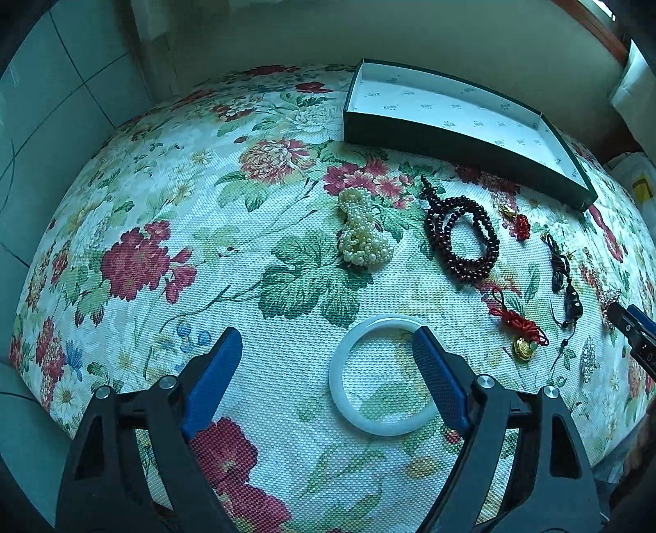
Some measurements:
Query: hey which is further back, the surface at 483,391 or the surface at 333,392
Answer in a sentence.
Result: Of the surface at 483,391 and the surface at 333,392, the more remote from the camera is the surface at 333,392.
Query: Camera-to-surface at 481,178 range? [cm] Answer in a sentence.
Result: The distance between the camera and the surface at 481,178 comes out to 20.7 cm.
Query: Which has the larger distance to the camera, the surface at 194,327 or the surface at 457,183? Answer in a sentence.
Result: Comparing the surface at 457,183 and the surface at 194,327, the more distant object is the surface at 457,183.
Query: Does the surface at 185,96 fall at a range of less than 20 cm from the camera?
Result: No.
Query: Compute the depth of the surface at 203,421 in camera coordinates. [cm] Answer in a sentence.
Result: From where the picture was taken, the surface at 203,421 is about 6.8 cm away.
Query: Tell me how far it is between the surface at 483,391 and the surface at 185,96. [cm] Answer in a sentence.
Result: The surface at 483,391 and the surface at 185,96 are 57.3 cm apart.
